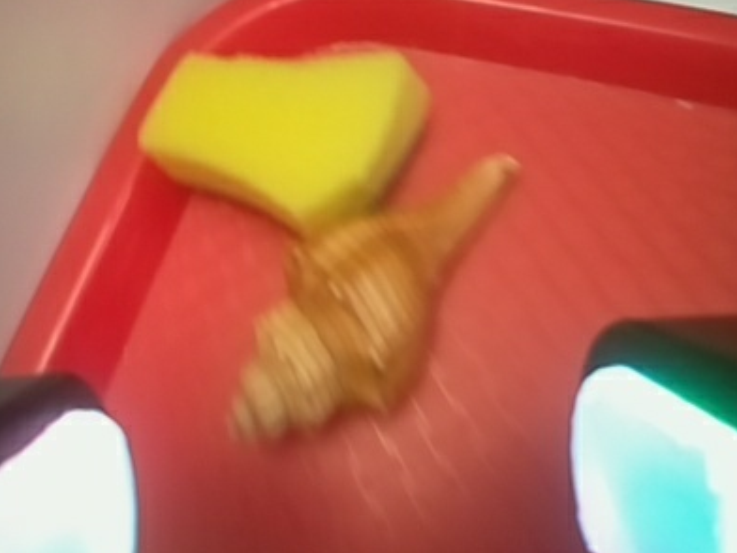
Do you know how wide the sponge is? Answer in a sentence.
Side to side, the width of the sponge is about 3.7 centimetres.

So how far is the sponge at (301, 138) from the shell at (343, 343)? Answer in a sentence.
The actual distance between the sponge at (301, 138) and the shell at (343, 343) is close to 4.4 centimetres.

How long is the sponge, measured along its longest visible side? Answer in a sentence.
The longest visible dimension of the sponge is 6.4 centimetres.

